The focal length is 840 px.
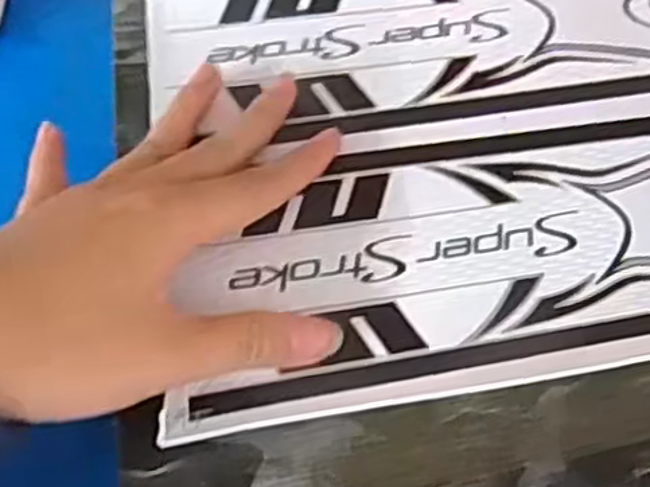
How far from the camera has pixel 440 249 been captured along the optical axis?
0.32 meters

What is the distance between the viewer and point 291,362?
287mm

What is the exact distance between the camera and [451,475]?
0.27 metres

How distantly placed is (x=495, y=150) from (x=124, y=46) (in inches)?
6.64

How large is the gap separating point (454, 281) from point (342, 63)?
11.8 centimetres

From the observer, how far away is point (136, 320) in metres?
0.27

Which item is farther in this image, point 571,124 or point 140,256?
point 571,124

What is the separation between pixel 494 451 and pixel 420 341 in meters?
0.05

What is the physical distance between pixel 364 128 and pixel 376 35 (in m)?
0.06

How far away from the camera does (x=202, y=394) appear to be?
0.29m

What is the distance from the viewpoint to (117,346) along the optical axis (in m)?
0.26

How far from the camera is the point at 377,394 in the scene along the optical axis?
0.955ft

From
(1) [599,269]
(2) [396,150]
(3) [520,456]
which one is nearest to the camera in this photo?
(3) [520,456]

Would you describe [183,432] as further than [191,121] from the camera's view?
No

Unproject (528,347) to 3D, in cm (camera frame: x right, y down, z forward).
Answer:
(7.3, 3.7, 29.4)

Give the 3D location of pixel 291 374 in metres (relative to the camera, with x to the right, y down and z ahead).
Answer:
(-0.011, 0.046, 0.296)

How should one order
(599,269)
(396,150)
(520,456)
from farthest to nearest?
(396,150)
(599,269)
(520,456)

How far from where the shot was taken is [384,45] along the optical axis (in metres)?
0.38

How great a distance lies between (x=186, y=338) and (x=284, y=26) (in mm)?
173

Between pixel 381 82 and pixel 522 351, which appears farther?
pixel 381 82

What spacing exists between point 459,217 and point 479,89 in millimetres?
68

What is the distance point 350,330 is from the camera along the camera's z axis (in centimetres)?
30.2

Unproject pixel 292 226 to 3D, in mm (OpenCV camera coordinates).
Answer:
(-12, -6, 329)
